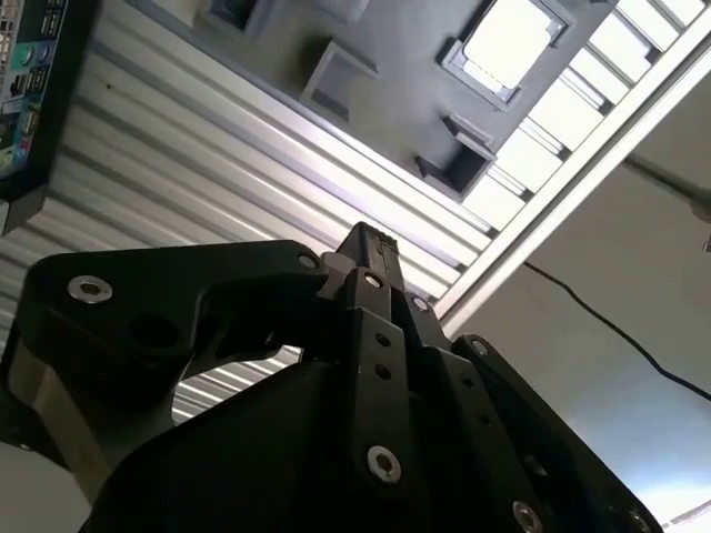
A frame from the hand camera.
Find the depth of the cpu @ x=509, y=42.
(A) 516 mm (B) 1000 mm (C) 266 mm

(C)

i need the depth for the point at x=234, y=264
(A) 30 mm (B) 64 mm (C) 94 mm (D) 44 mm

(C)

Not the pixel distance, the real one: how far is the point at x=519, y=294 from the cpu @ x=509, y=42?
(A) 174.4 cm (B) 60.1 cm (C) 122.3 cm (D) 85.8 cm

(C)

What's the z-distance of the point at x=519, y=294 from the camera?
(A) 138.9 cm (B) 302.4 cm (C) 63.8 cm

(A)

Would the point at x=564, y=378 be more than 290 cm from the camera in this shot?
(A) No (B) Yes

(A)

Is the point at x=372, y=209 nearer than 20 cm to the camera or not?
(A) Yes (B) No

(B)

